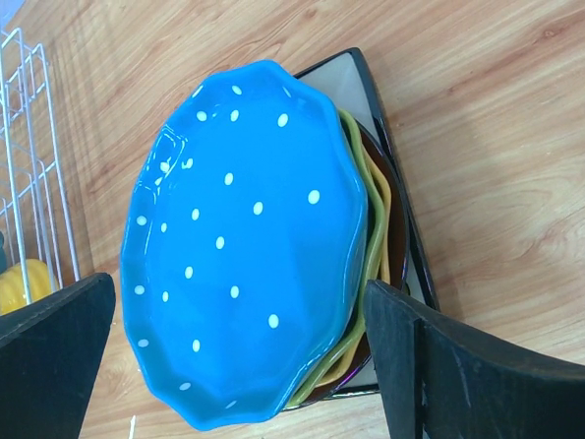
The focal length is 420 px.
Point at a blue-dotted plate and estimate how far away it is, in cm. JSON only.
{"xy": [247, 228], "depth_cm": 23.2}
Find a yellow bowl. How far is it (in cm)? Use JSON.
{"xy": [10, 280], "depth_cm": 41.3}
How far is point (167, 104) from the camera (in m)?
0.399
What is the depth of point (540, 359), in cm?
7.7
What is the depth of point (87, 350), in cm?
12.5
